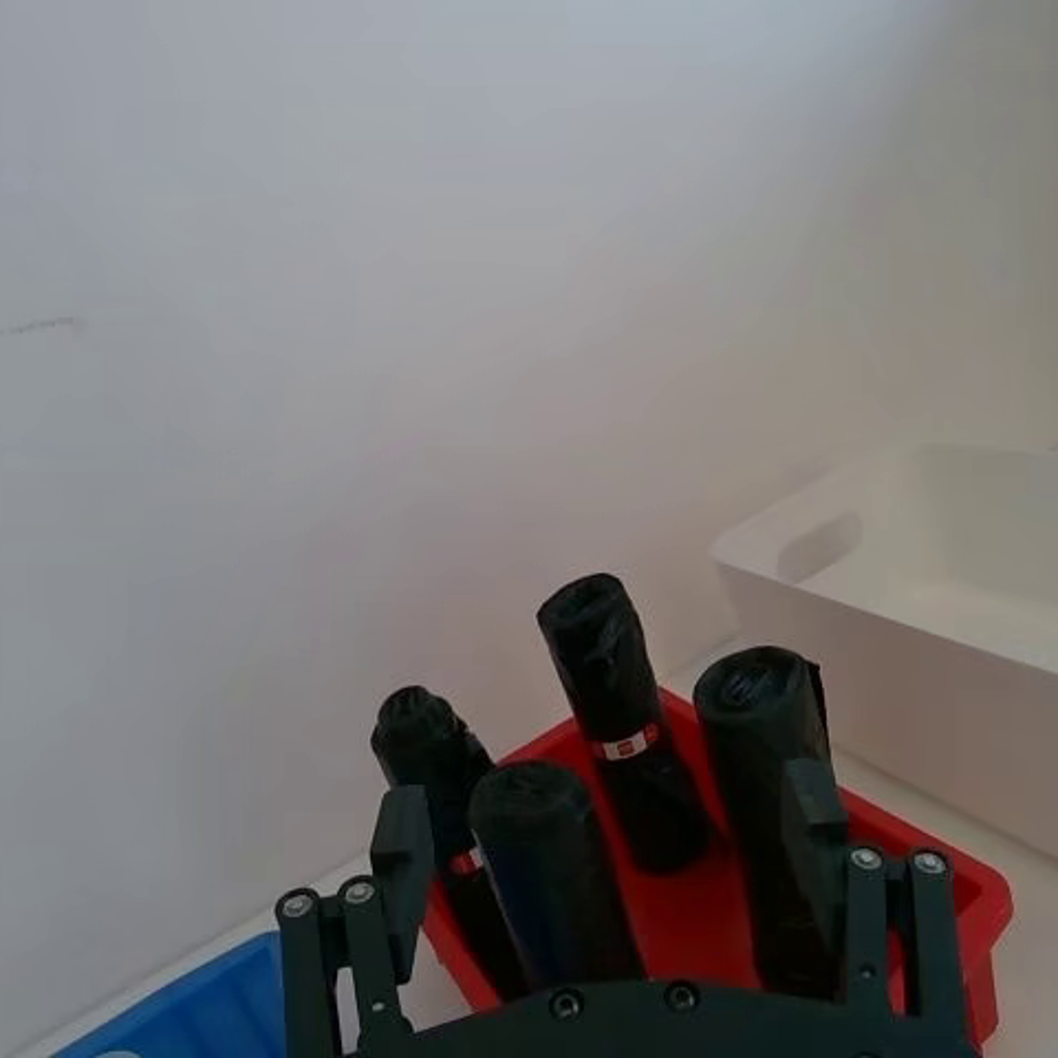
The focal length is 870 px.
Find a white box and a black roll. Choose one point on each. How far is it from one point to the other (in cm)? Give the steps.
White box: at (1034, 627), depth ~ 55.0 cm
Black roll: at (589, 622), depth ~ 39.4 cm
Offset in the image plane ~ 28.8 cm
Depth offset = 55.0 - 39.4 = 15.6 cm
Distance = sqrt(offset in the image plane**2 + depth offset**2) = sqrt(28.8**2 + 15.6**2) = 32.8 cm
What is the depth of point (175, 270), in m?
0.439
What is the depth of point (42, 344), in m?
0.417
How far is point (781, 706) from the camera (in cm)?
29.7
